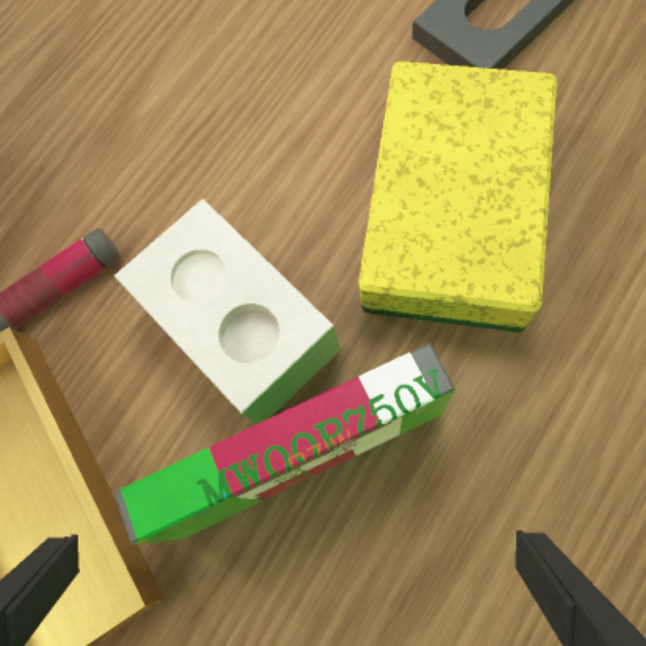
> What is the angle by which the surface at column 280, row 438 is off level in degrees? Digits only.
0
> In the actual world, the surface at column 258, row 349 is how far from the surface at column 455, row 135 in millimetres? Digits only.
117
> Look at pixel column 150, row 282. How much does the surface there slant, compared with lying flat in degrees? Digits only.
0
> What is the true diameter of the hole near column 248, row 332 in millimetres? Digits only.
23
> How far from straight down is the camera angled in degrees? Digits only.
18
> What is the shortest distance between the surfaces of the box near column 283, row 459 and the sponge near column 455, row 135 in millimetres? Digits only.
24
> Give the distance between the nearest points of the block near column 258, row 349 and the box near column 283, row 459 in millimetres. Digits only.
10
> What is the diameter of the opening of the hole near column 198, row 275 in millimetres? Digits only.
22
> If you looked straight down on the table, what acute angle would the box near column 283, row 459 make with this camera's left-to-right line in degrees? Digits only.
24
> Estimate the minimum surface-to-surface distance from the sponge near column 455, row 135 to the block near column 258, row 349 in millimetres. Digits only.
18
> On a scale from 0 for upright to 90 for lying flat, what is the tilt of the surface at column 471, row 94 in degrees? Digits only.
90
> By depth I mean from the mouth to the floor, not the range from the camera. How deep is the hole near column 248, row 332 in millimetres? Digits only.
8
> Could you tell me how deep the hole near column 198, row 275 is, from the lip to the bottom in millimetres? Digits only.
4
